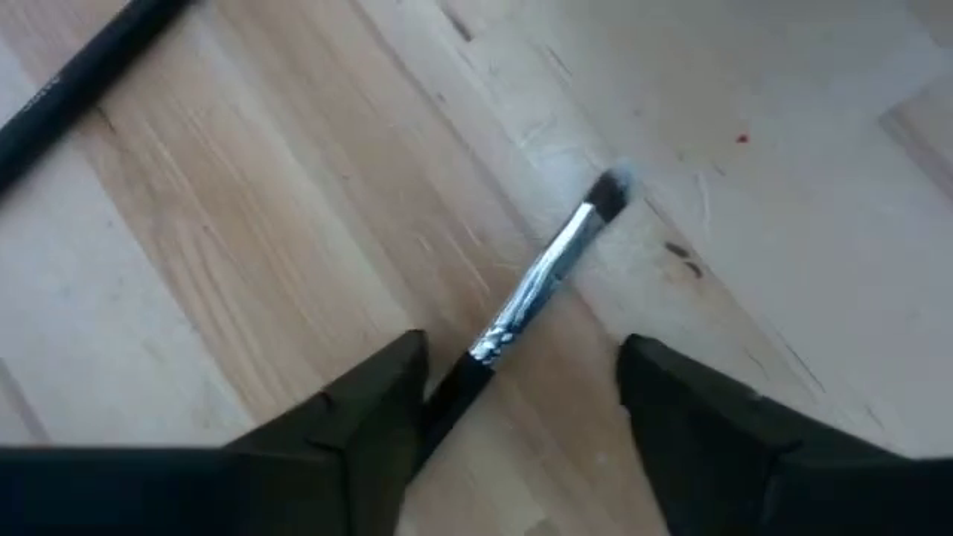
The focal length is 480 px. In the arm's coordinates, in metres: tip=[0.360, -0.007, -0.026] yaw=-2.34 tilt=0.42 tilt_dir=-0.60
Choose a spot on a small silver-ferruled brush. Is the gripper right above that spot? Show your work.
Small silver-ferruled brush: pixel (532, 291)
Going straight down, the gripper lands at: (523, 350)
Gap right in the image: about 0.002 m
Gap up in the image: about 0.013 m
Image right, in the arm's axes = (cos(yaw), sin(yaw)) = (cos(-2.34), sin(-2.34)) = (-0.696, -0.718)
Image up, in the arm's axes = (-sin(yaw), cos(yaw)) = (0.718, -0.696)
Move = gap right * image right + gap up * image up = 0.002 * (-0.696, -0.718) + 0.013 * (0.718, -0.696) = (0.008, -0.010) m
Target = tip + move = (0.360, -0.007) + (0.008, -0.010) = (0.368, -0.017) m
Length of the move = sqrt(0.008^2 + (-0.010)^2) = 0.013 m
Lined up (within 0.02 m)? 0.013 < 0.02, so yes
